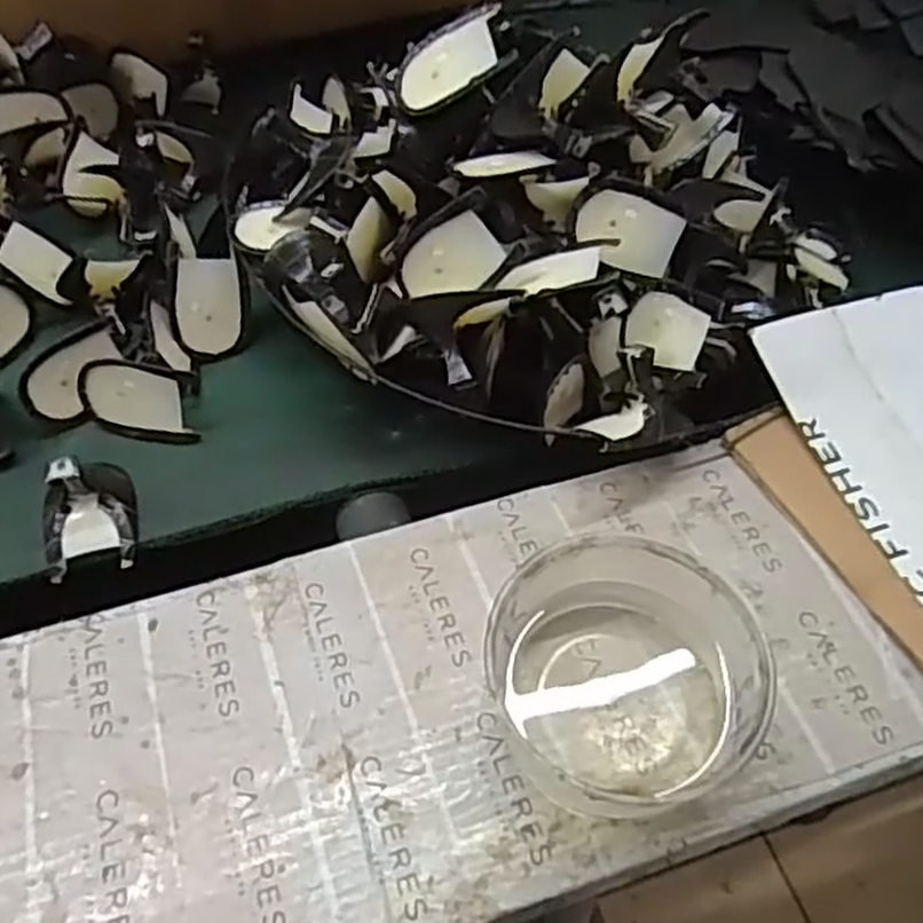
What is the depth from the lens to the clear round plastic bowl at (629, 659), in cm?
39.7
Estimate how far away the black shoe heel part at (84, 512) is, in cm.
48.3
